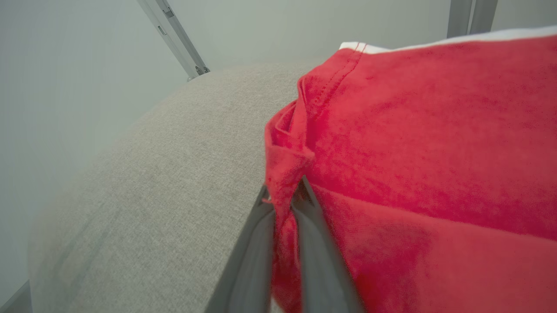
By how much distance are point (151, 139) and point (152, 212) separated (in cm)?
16.6

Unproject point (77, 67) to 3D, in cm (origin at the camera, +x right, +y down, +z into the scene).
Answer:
(-65.2, -29.1, 68.0)

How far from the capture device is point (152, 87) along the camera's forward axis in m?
0.867

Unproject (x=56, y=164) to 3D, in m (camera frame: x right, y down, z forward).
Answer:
(-0.743, 0.027, 0.701)

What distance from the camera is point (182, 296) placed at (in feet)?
0.468

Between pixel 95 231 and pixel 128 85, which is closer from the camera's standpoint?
pixel 95 231

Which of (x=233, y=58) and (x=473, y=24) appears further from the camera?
(x=233, y=58)

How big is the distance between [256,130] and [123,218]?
17.0 centimetres

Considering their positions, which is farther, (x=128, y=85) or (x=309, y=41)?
(x=128, y=85)

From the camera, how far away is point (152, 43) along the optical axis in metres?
0.829

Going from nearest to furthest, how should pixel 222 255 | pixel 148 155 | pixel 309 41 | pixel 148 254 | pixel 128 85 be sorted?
pixel 222 255
pixel 148 254
pixel 148 155
pixel 309 41
pixel 128 85

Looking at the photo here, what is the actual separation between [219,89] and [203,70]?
2.473 feet

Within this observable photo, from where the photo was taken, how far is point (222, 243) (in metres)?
0.157

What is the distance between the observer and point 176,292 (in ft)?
0.480

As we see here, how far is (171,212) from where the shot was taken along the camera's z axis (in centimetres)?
20.1

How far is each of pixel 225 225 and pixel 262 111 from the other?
0.150m

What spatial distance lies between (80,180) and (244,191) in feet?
1.088

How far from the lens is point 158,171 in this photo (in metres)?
0.260

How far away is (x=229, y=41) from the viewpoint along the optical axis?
32.77 inches

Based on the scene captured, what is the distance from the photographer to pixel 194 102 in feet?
1.267

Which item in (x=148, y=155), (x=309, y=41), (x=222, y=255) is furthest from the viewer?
(x=309, y=41)

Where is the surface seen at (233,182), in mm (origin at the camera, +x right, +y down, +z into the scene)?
(-39, 24, 197)

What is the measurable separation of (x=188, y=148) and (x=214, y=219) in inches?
4.91
